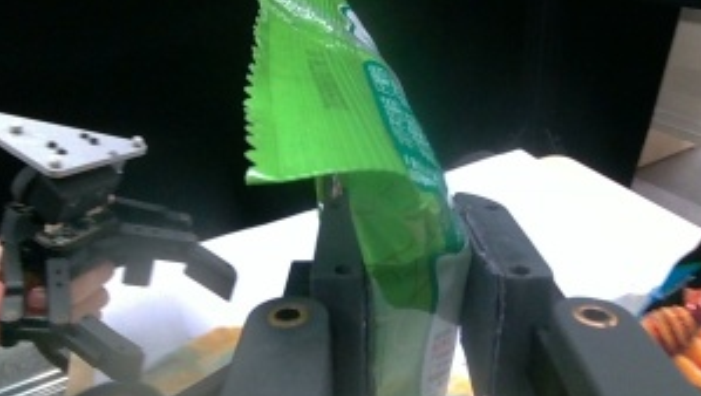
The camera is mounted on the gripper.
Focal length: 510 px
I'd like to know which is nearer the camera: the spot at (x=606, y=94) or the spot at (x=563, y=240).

The spot at (x=563, y=240) is closest.

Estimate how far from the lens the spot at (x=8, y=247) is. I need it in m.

Estimated at 0.288 m.

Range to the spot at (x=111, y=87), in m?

Looks like 1.181 m.

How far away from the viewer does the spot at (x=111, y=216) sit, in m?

0.338 m or so.

